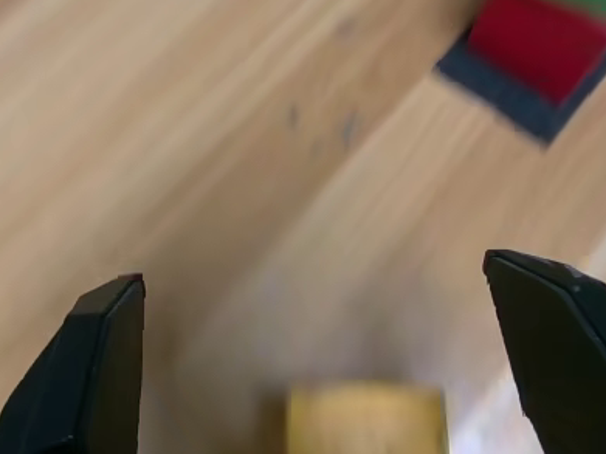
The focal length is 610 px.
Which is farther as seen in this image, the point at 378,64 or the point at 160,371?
the point at 378,64

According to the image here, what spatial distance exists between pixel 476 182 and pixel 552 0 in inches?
2.29

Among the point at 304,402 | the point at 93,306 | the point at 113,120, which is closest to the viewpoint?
the point at 93,306

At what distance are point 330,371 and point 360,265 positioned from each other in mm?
35

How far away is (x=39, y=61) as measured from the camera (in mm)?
217

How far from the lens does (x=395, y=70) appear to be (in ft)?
0.745

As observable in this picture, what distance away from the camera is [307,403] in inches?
6.74

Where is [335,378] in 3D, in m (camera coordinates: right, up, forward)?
(0.009, -0.045, 0.182)

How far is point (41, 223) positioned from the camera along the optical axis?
193 millimetres

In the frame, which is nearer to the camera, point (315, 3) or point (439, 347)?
point (439, 347)

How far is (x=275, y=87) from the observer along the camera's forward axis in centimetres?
22.0

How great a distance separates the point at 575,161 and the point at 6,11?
212 millimetres

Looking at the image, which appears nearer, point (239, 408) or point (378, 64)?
point (239, 408)

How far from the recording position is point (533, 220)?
209 mm

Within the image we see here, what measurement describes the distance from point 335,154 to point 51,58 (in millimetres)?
109

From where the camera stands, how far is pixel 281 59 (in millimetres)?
225

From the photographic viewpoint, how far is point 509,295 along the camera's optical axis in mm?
117

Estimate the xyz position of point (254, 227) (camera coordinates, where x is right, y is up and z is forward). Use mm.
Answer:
(-16, 0, 200)

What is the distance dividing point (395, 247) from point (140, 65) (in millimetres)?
111

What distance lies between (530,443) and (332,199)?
0.311ft

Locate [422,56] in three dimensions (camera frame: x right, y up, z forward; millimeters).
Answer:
(43, 62, 230)

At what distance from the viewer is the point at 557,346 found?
0.100 metres

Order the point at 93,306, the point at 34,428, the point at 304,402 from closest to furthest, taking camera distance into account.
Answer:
the point at 34,428, the point at 93,306, the point at 304,402
